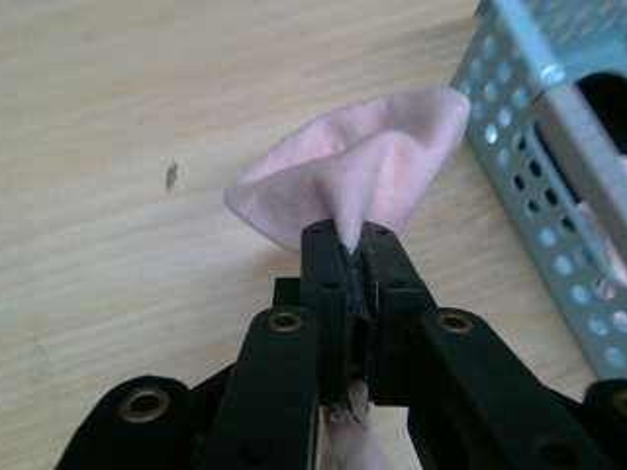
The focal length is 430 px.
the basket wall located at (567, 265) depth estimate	0.201 m
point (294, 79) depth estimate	0.255 m
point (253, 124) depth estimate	0.244 m
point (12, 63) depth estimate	0.247 m
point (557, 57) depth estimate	0.263 m
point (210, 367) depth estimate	0.201 m
